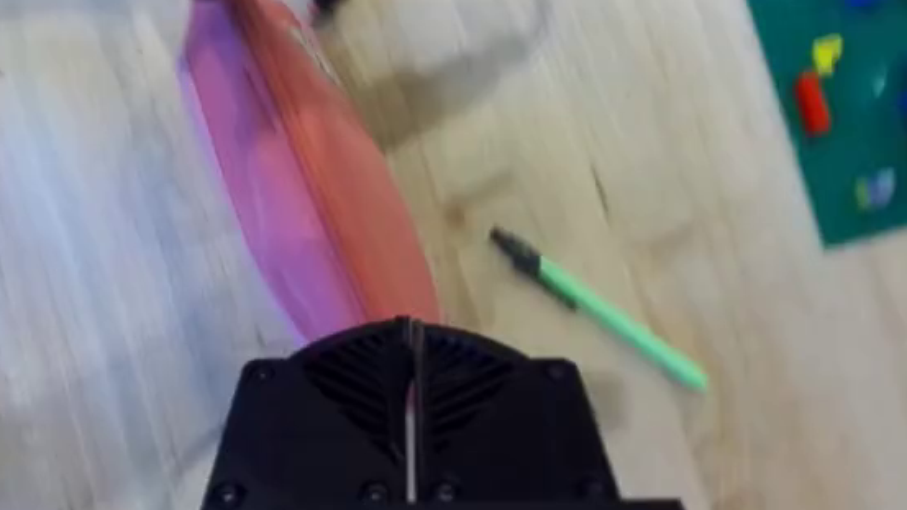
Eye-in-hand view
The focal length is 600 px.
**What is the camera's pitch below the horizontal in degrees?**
81

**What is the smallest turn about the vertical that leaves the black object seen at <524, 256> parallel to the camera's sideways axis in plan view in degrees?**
39

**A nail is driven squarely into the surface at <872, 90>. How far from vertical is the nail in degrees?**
3

